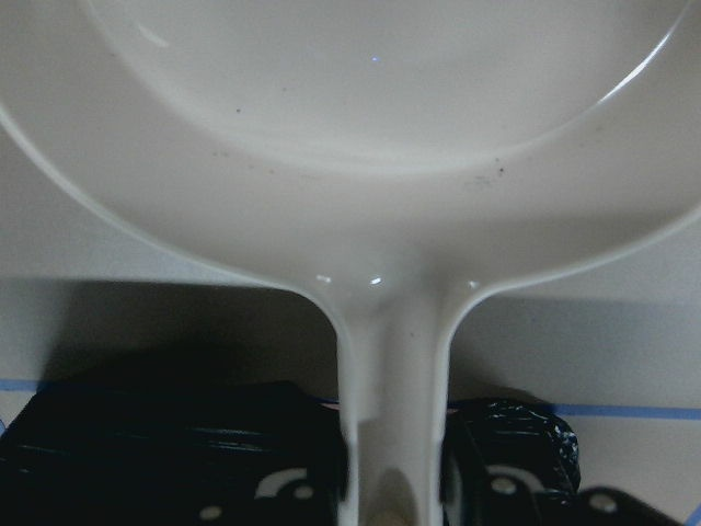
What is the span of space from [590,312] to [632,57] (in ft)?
0.425

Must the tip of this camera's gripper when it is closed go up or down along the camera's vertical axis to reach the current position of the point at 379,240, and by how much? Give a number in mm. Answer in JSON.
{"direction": "up", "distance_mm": 65}

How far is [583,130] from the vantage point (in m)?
0.164

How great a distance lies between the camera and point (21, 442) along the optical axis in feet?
0.836

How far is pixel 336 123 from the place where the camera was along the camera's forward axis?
6.82 inches

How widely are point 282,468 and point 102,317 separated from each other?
119 millimetres

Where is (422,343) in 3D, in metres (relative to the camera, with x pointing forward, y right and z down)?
(0.142, 0.020, 0.022)

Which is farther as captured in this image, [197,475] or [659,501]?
[659,501]

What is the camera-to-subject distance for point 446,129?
17.1 cm

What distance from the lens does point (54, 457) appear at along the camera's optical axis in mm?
246

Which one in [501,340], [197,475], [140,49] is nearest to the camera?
[140,49]

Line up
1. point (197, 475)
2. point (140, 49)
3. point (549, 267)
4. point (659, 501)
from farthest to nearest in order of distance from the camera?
1. point (659, 501)
2. point (197, 475)
3. point (140, 49)
4. point (549, 267)

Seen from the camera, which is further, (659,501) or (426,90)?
(659,501)

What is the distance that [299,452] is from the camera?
0.252 meters

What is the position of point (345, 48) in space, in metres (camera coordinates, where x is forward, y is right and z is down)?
(0.163, -0.002, -0.069)

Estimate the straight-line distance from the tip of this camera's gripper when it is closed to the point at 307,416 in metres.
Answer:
0.117

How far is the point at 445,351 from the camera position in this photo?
0.462 feet

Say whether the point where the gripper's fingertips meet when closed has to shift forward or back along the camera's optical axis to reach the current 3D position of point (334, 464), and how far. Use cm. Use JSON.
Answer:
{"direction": "back", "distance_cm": 3.0}

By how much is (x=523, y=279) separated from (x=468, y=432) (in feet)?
0.155

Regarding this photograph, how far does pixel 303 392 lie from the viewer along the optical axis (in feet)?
0.932

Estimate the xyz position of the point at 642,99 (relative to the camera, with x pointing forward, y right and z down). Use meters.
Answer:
(0.157, 0.090, -0.051)

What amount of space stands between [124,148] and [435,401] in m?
0.117

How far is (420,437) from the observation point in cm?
14.0

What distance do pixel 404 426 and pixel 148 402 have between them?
18.0cm

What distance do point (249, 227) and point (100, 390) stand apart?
178mm

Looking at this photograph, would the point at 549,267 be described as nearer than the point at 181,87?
Yes

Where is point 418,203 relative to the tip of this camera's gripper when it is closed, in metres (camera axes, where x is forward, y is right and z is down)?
(0.003, 0.009, -0.077)
